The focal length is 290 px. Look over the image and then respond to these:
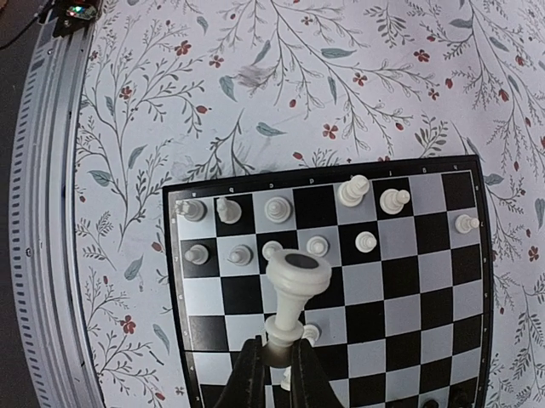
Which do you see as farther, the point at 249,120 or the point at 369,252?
the point at 249,120

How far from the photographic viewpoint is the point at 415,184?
215mm

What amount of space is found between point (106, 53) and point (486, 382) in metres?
0.541

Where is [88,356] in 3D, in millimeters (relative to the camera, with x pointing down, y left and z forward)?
(166, 200, 237)

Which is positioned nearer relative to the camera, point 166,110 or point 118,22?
point 166,110

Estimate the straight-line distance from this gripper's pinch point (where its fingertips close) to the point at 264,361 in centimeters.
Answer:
1.8

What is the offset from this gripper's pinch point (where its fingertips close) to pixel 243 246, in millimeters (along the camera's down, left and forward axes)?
(-19, 24, 125)

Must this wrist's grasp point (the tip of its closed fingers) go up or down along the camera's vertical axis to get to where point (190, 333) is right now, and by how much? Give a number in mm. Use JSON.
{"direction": "down", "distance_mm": 57}

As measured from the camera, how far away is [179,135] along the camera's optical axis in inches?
10.02

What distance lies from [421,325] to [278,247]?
135 millimetres

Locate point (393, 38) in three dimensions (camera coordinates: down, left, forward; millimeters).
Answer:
(-168, -124, 249)

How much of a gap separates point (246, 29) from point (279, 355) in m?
0.292

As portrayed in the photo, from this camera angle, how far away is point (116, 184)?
0.255 m

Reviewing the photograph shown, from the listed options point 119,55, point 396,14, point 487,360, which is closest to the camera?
point 487,360

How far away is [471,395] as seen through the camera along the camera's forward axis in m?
0.186

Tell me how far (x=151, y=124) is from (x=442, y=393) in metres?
0.372

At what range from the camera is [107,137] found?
262 millimetres

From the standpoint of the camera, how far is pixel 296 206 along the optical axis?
0.221 m

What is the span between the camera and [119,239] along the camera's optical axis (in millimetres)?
248

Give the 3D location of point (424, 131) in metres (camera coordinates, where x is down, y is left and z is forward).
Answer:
(-0.065, -0.138, 0.236)

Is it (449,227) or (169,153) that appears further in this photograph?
(169,153)

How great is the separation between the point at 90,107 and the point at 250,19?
0.660 feet

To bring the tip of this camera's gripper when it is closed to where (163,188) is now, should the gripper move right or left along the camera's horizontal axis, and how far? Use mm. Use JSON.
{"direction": "left", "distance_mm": 94}

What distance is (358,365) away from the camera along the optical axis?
0.662 feet

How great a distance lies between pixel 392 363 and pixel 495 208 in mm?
171

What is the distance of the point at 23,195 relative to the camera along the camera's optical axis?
0.266 m

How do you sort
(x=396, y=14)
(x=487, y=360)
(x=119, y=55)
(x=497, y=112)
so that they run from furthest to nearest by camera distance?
1. (x=119, y=55)
2. (x=396, y=14)
3. (x=497, y=112)
4. (x=487, y=360)
